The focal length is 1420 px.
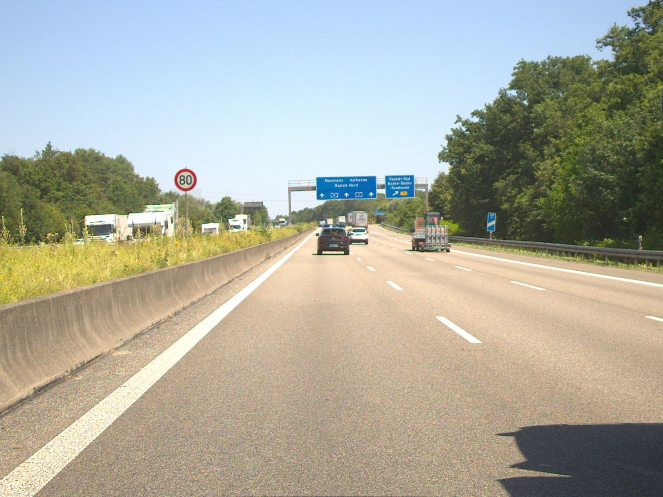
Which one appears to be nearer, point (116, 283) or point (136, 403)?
point (136, 403)

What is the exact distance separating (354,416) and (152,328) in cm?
942

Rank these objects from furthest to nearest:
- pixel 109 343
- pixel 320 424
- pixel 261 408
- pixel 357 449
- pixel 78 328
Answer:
1. pixel 109 343
2. pixel 78 328
3. pixel 261 408
4. pixel 320 424
5. pixel 357 449

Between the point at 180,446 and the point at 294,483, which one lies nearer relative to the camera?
the point at 294,483

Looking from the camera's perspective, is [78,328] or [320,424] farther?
[78,328]

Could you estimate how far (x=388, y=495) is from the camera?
27.5 feet

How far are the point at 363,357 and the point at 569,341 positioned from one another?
12.7 feet

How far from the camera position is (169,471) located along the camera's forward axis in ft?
30.1

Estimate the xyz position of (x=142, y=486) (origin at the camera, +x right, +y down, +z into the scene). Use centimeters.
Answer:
(-115, 144, 864)

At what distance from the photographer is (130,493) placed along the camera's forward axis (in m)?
8.50

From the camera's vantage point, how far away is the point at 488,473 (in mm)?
9327

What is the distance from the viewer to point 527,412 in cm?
1249

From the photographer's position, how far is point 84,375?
590 inches

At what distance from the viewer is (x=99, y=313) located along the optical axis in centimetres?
1720

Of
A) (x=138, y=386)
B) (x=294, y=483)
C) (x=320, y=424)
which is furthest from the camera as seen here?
(x=138, y=386)

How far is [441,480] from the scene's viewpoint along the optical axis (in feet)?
28.9

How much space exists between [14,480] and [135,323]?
37.0ft

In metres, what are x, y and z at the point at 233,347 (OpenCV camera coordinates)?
(-1.34, 1.35, 19.40)

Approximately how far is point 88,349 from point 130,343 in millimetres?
2692

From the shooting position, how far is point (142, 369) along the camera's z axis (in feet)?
53.3

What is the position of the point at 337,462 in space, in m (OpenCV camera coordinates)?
(0.04, 1.44, 9.62)

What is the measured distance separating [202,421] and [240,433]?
0.77 m

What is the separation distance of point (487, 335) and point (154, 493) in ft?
44.2
